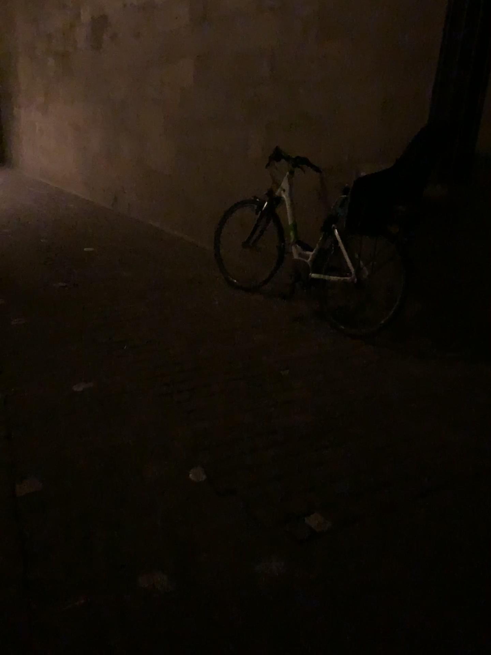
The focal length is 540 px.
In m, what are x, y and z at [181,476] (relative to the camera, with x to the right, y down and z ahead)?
(-0.25, 0.61, 2.13)

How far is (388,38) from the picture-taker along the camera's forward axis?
3.49m

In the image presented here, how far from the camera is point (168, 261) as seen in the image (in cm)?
497

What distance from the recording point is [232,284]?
4336mm

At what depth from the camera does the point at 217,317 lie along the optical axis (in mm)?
3717

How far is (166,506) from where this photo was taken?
1.96 meters

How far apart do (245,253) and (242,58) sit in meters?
1.75

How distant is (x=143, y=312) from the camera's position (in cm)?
378

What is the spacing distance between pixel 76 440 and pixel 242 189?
3.19 m

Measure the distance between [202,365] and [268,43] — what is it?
289 cm

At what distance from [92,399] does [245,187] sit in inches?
112

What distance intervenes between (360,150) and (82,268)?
8.17 ft

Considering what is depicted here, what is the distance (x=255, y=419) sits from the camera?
8.30 ft

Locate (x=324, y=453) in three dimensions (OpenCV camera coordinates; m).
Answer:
(0.34, 0.56, 2.29)

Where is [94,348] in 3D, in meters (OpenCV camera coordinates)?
(-0.89, 0.16, 3.23)

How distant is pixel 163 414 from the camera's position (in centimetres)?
256

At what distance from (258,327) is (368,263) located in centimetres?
89

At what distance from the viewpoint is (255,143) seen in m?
4.73
